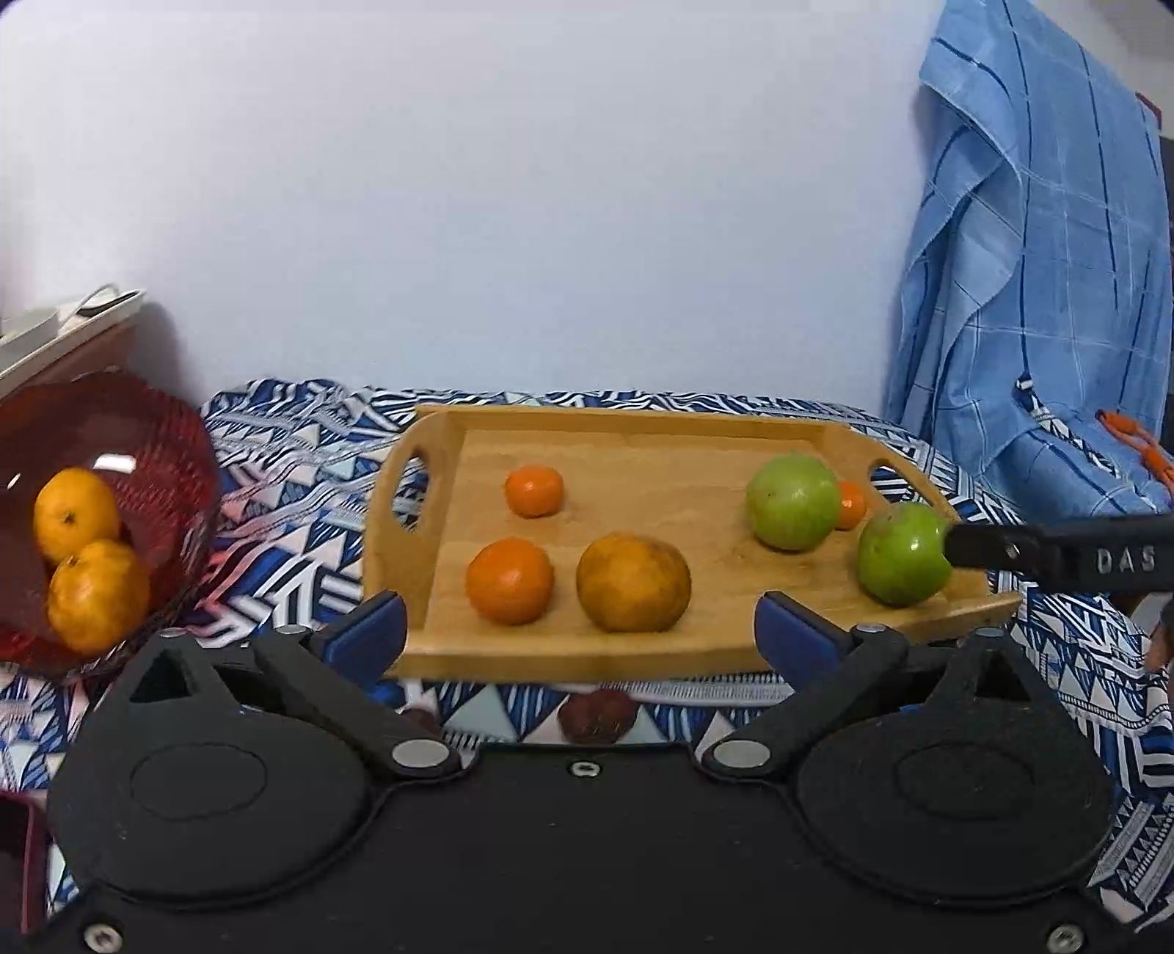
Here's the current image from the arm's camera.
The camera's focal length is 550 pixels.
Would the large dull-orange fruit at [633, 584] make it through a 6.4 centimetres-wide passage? Yes
